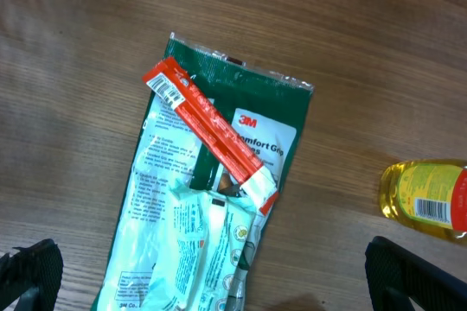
how far in front of the tool tip is the green packet, along the approach
Use inches.
7.2 inches
how far in front of the tool tip is the small bottle, along the approach
Use inches.
4.4 inches
If the jaws kept going straight ahead, would they pass within 0.9 inches of the green packet? Write 1 for yes and 0 for no.
0
Which way is the small bottle from the fingertips, left or right, and how far in inches?
6.7 inches right
